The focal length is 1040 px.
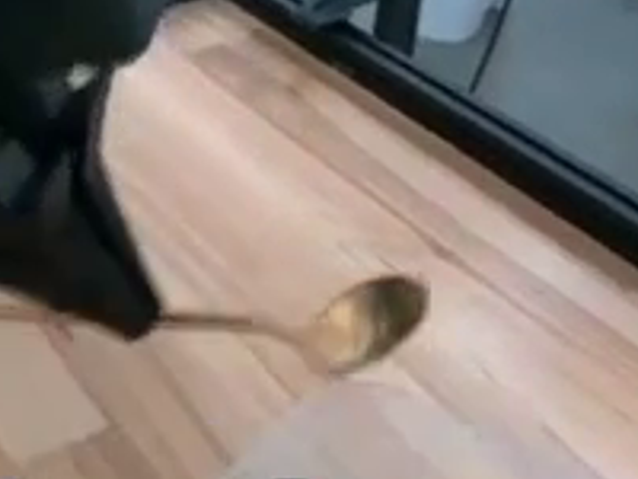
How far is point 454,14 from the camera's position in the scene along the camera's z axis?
2.48 m

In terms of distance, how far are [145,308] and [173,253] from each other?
14.7 cm

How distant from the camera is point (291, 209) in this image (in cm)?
52.1

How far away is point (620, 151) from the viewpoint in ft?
7.23

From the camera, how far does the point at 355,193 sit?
53.8cm

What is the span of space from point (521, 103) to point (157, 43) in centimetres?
175.5

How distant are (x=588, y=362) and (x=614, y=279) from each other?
0.06 metres

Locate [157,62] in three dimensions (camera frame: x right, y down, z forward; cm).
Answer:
(-9.8, -10.6, 63.0)

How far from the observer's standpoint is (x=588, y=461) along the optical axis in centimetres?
41.1

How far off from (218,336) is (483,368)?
10.8 cm

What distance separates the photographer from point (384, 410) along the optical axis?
16.51 inches

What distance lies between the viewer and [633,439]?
1.390 feet

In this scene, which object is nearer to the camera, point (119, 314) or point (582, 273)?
point (119, 314)

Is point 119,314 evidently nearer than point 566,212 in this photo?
Yes

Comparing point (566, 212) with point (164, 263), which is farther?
point (566, 212)

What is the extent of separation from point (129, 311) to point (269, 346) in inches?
4.59

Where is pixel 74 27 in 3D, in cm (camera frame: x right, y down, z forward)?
(-6.2, -5.4, 26.2)

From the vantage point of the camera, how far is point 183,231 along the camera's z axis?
1.633ft

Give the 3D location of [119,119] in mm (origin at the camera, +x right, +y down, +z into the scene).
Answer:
(-110, -67, 573)

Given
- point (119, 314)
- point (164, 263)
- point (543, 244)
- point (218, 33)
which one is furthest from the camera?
point (218, 33)

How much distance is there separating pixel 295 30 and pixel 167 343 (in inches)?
11.10

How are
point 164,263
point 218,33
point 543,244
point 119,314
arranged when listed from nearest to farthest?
point 119,314, point 164,263, point 543,244, point 218,33

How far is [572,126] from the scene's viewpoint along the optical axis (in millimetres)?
2268
